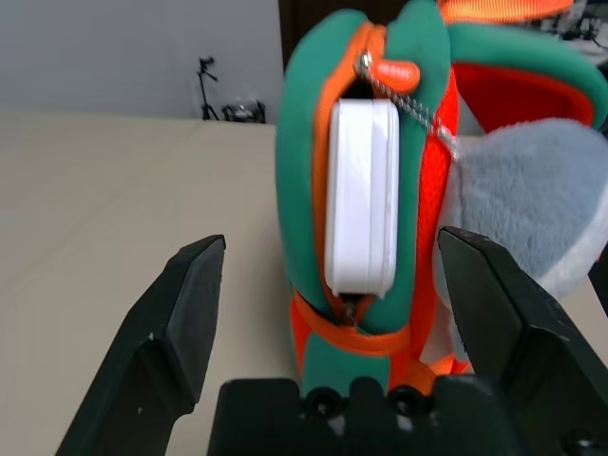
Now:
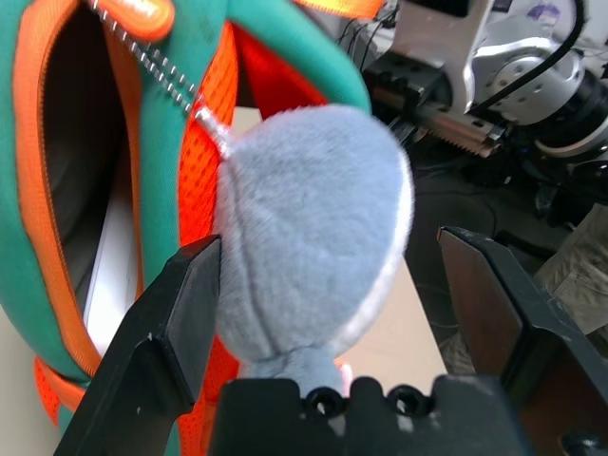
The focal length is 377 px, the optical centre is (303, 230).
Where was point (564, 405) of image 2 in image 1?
on the gripper
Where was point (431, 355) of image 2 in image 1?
out of view
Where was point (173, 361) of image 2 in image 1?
on the gripper
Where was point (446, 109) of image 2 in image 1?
out of view
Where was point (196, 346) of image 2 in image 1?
on the gripper
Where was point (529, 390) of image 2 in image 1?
on the gripper
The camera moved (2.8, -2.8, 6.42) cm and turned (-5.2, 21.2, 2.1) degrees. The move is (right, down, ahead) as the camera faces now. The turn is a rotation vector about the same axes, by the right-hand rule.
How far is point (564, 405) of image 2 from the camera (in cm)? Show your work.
Match in image 1: it moves with the camera, so can't triangulate
Depth by eye ~ 6.7 cm
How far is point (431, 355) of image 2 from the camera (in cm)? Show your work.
Match in image 1: out of view, so can't triangulate
Depth by eye ~ 31.1 cm
